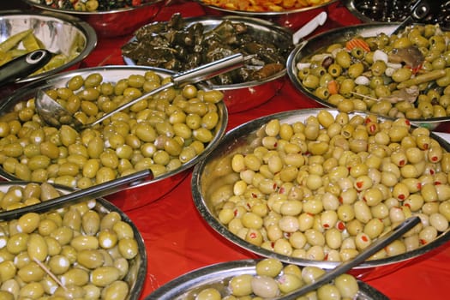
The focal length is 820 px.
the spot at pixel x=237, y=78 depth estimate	52.8in.
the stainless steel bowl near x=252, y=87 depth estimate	51.6in.
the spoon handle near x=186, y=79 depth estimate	49.6in.
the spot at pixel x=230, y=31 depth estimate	57.4in.
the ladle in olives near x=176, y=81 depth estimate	49.6in.
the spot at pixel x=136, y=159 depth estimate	45.8in.
